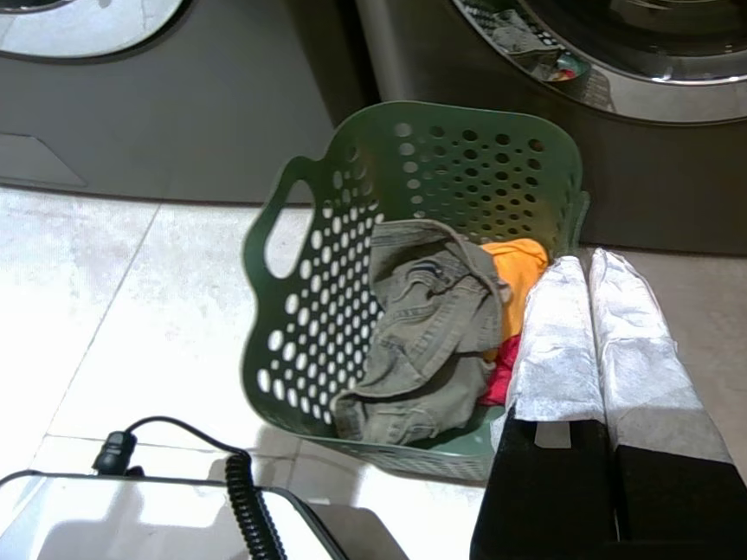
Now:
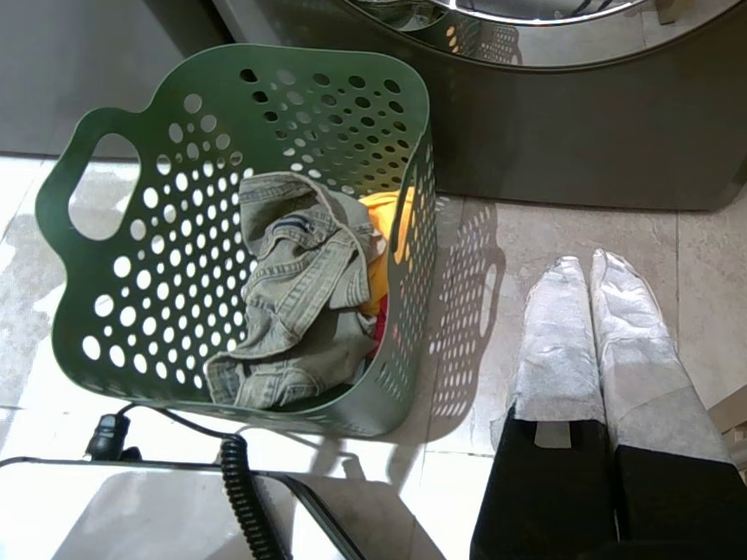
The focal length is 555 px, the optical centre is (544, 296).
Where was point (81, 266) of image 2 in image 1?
[266, 302]
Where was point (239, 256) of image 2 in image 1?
[364, 297]
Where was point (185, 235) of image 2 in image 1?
[333, 276]
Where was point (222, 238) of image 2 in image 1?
[354, 279]
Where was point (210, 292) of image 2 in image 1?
[342, 331]
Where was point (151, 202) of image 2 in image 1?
[316, 244]
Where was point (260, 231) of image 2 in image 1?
[386, 274]
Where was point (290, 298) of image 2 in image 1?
[423, 340]
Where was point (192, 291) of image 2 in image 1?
[331, 329]
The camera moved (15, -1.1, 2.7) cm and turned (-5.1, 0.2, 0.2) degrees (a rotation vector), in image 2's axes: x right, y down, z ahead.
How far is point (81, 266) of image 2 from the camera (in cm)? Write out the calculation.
Same point in image 1: (266, 302)
Lens distortion: too large to triangulate
Estimated depth: about 47.6 cm
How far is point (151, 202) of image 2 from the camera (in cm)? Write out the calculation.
Same point in image 1: (316, 244)
Lens distortion: too large to triangulate
Estimated depth: about 54.2 cm
